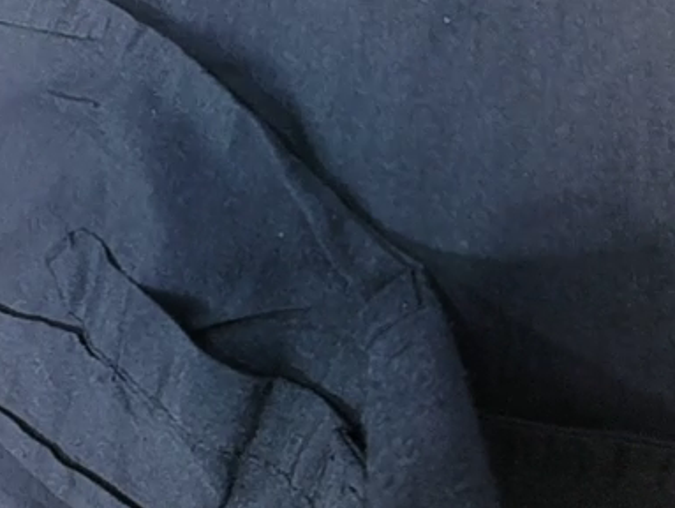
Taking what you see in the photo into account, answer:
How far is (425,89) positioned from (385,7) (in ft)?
0.075

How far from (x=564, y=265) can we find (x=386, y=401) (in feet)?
0.140

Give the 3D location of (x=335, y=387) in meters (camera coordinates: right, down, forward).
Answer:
(0.000, 0.029, 0.127)

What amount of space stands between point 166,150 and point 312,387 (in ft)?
0.232

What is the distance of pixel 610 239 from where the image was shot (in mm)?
103

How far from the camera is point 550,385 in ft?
0.353

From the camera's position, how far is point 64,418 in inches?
6.35

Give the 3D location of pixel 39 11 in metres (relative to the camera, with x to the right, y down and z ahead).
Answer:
(-0.106, -0.085, 0.182)

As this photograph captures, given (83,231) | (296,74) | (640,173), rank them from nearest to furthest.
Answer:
1. (640,173)
2. (296,74)
3. (83,231)

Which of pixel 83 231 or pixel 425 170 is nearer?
pixel 425 170

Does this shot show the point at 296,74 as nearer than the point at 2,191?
Yes

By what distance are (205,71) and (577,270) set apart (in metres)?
0.102

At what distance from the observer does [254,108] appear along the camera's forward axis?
0.141m

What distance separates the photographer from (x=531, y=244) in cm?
11.0

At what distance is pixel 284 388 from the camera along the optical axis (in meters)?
0.132

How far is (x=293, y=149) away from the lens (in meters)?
0.136

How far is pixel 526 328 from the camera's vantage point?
11.0 cm

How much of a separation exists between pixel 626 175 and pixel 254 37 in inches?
3.70

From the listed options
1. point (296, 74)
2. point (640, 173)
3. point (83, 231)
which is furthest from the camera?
point (83, 231)

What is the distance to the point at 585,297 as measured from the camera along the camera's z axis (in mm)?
105

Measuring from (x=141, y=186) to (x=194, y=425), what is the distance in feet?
0.207

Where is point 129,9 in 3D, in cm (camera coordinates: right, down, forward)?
(-6.4, -7.3, 16.4)

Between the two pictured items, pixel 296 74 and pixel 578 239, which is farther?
pixel 296 74
